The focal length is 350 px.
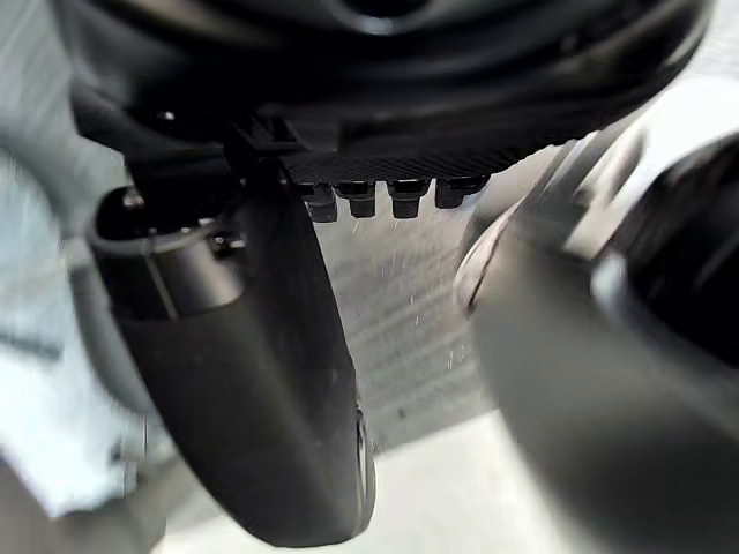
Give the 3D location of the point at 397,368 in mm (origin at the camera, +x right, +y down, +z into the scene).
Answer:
(45, 169, 681)

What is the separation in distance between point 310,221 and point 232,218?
27 millimetres

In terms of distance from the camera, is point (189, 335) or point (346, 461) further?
point (346, 461)

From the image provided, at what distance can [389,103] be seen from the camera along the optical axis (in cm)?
4.8

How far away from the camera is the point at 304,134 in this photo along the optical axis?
0.175 feet

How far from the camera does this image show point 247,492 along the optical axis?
2.25 inches

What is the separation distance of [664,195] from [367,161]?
18.2 cm

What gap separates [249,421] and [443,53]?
5.6 centimetres

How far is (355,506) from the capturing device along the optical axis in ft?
0.229

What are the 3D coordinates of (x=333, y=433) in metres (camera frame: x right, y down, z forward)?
(-0.007, 0.027, 0.063)

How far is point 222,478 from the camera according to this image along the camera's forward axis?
55 millimetres

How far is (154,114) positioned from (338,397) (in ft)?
0.177

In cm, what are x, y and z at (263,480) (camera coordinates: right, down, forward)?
(-1.8, 3.2, 5.7)

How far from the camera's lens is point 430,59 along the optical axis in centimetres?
4.4

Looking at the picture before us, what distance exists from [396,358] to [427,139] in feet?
2.114

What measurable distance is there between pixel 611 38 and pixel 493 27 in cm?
1.4

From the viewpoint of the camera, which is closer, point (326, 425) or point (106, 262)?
point (106, 262)

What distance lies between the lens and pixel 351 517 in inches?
2.72

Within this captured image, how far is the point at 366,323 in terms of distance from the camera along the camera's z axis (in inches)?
26.46

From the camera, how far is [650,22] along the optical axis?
4.3 centimetres
